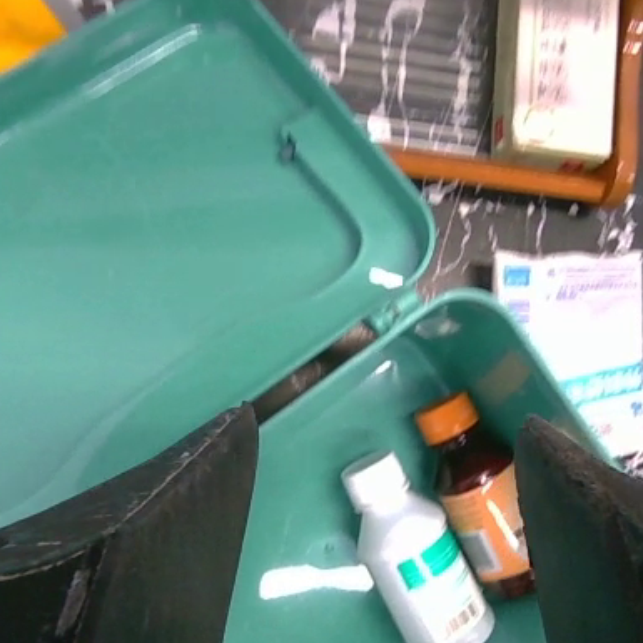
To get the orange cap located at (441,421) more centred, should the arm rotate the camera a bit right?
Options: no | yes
yes

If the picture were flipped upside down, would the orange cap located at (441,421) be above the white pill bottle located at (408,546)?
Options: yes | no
no

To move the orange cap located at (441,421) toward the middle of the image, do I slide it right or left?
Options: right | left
left

